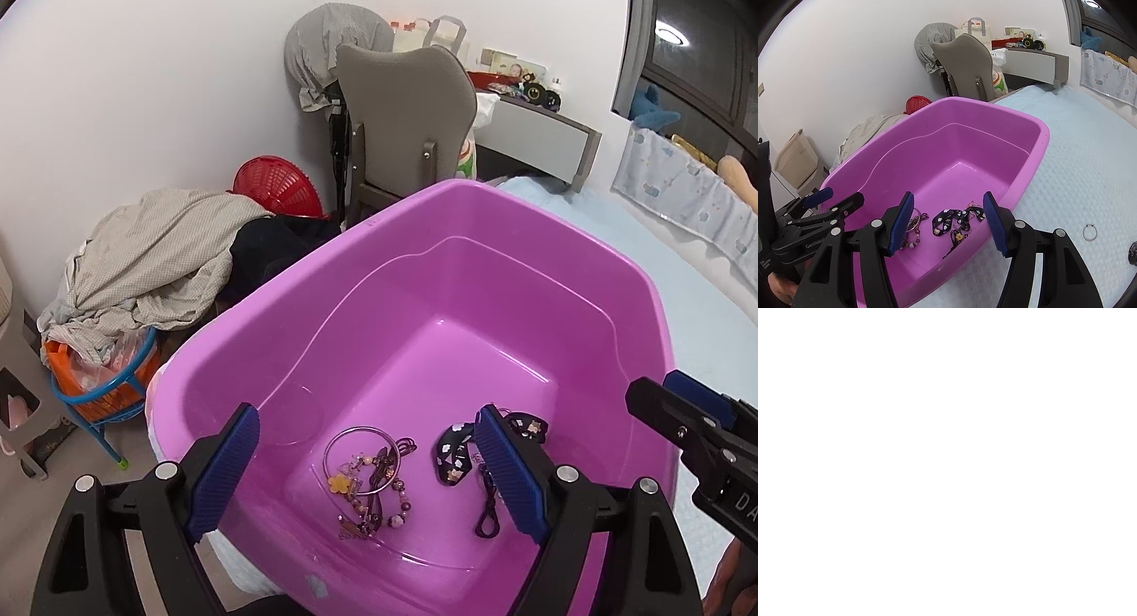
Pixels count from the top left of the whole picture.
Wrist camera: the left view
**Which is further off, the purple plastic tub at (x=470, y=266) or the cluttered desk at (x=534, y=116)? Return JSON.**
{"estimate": "cluttered desk"}

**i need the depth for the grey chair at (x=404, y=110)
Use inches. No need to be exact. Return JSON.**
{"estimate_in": 29}

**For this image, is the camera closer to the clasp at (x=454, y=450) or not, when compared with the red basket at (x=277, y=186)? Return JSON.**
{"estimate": true}

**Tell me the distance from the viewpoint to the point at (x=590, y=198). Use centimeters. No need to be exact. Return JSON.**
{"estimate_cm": 95}

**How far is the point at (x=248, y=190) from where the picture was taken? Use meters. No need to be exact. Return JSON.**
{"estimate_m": 0.94}

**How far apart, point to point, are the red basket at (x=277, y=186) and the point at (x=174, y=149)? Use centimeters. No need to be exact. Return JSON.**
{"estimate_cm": 40}

